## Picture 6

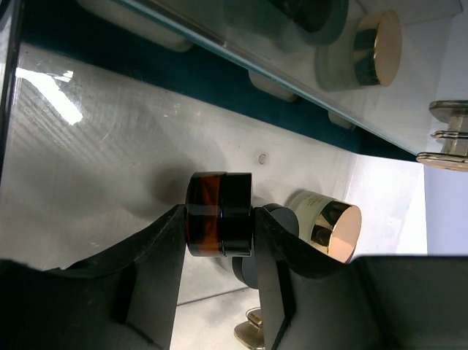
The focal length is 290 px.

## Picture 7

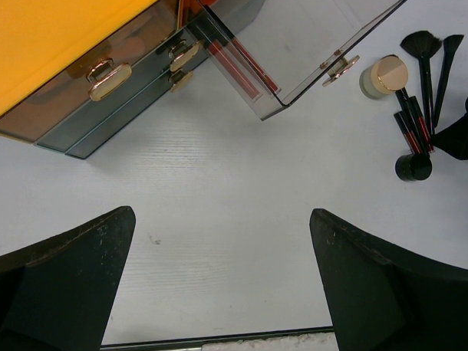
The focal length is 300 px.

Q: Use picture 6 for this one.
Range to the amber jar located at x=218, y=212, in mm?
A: 134 mm
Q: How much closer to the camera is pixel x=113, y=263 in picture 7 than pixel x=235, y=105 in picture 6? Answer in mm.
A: 67 mm
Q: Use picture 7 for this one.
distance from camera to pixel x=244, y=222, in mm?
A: 447 mm
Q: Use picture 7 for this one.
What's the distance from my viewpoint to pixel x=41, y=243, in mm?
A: 95 mm
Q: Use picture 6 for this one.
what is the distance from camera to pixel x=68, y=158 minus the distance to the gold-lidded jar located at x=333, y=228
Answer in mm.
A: -91 mm
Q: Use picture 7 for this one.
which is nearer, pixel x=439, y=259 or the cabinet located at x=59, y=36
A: the cabinet located at x=59, y=36
